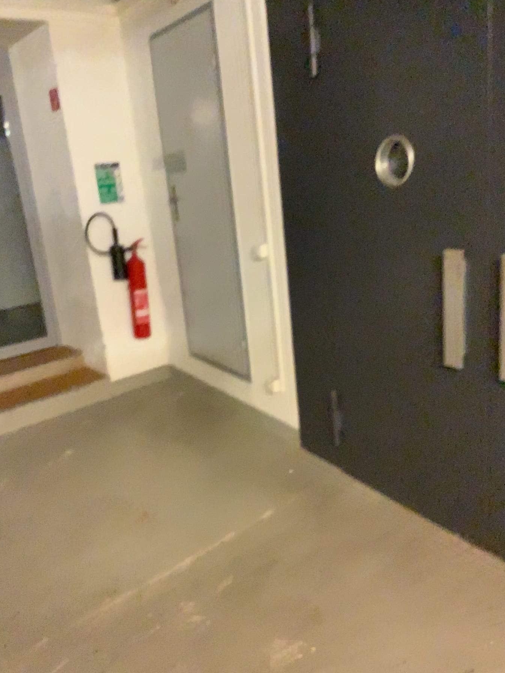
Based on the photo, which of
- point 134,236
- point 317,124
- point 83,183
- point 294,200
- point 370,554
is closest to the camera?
point 370,554

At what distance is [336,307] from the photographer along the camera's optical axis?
290 cm

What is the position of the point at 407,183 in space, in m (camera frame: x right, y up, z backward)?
(0.60, 0.60, -2.36)

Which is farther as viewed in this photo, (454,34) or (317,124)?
(317,124)

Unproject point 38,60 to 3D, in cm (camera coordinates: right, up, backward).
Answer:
(-148, 192, -419)

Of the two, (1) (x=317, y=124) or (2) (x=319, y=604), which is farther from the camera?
(1) (x=317, y=124)

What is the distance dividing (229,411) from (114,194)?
5.84ft

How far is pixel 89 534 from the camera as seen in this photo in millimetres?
2838

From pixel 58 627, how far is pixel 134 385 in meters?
2.42

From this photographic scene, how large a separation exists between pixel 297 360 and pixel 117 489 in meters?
1.18

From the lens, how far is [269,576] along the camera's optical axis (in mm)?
2426

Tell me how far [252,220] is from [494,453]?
176cm

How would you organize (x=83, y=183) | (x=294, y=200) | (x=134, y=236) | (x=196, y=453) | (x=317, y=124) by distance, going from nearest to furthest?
(x=317, y=124) → (x=294, y=200) → (x=196, y=453) → (x=83, y=183) → (x=134, y=236)

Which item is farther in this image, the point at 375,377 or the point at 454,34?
the point at 375,377

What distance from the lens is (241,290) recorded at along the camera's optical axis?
3595 mm

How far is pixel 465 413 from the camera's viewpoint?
2378 mm

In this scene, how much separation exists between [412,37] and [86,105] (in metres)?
2.67

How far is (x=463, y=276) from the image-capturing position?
7.34ft

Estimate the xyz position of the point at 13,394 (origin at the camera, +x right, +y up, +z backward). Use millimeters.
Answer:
(-1716, -414, -4361)

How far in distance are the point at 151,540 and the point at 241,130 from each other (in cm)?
213

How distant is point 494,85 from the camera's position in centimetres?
196

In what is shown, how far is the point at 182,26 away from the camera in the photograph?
3507mm

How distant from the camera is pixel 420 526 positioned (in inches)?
105
